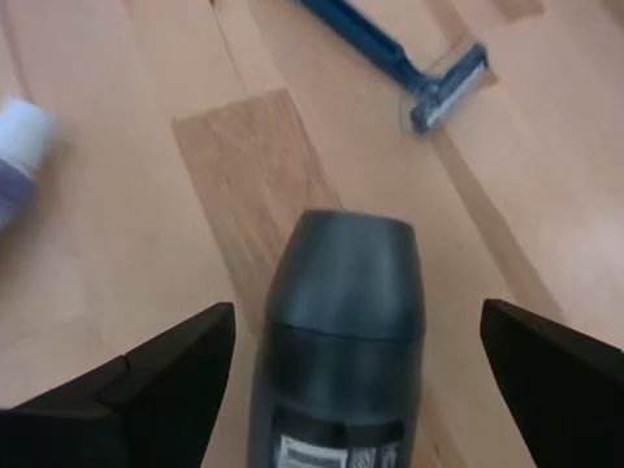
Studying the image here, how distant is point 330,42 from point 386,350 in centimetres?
13.4

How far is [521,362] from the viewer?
8.7cm

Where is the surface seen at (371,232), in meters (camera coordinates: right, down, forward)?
(0.015, 0.000, 0.109)

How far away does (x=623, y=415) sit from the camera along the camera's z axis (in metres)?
0.061

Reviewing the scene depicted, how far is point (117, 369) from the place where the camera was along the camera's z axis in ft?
0.225

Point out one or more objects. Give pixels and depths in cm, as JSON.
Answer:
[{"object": "blue razor", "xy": [407, 65], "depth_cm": 17.3}, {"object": "dark grey oval container", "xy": [338, 330], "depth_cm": 9.9}]

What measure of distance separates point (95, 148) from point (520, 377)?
0.150 meters

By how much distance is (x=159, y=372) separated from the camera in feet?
0.222

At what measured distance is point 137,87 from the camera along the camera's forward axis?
0.161 metres

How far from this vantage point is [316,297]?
0.103m

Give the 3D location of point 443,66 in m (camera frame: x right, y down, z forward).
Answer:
(0.057, -0.072, 0.180)

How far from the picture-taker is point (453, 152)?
0.167 metres

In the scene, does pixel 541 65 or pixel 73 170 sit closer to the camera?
pixel 73 170

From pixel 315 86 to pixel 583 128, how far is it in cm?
11.8

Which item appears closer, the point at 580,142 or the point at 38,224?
the point at 38,224

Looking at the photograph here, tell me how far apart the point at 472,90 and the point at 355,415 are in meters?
0.144

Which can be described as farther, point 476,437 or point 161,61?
point 161,61

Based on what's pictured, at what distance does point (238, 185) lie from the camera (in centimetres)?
15.3
